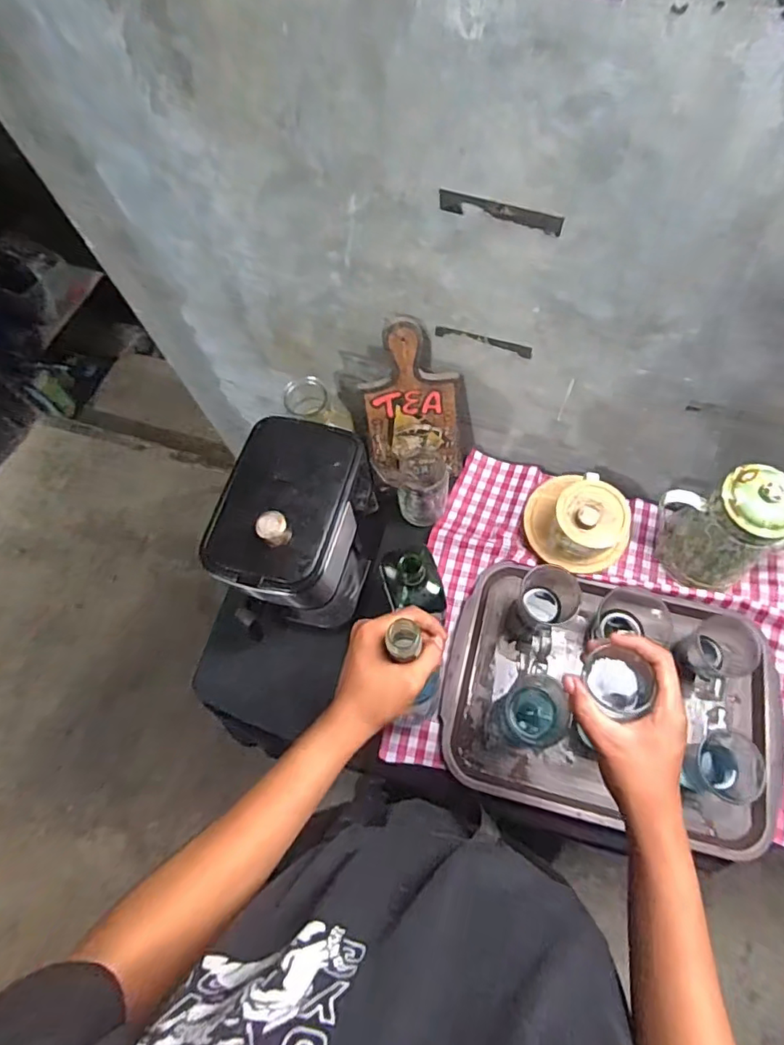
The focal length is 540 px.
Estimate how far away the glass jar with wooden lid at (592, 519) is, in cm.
77.4
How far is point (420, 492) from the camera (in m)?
0.783
